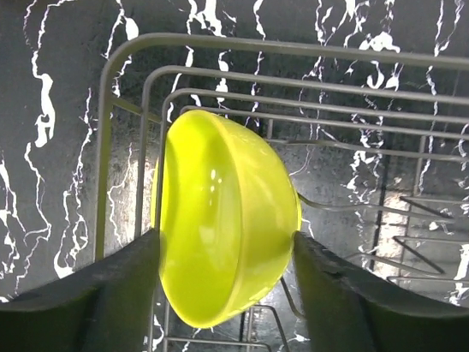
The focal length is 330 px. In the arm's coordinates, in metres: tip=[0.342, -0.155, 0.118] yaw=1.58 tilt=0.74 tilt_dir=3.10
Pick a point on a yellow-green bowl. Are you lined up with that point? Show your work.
Yellow-green bowl: at (219, 192)
Spot straight below the gripper: (228, 237)
Gap right in the picture ~ -0.005 m
Gap up in the picture ~ 0.012 m
Picture right, in the arm's axes = (cos(yaw), sin(yaw)) = (cos(1.58), sin(1.58)) = (-0.009, 1.000)
Picture up, in the arm's axes = (-sin(yaw), cos(yaw)) = (-1.000, -0.009)
Move = gap right * picture right + gap up * picture up = -0.005 * (-0.009, 1.000) + 0.012 * (-1.000, -0.009) = (-0.012, -0.005) m
Goal = tip + move = (0.342, -0.155) + (-0.012, -0.005) = (0.330, -0.160) m
Distance to move = sqrt((-0.012)**2 + (-0.005)**2) = 0.013 m
Lined up (within 0.02 m)? 0.013 < 0.02, so yes
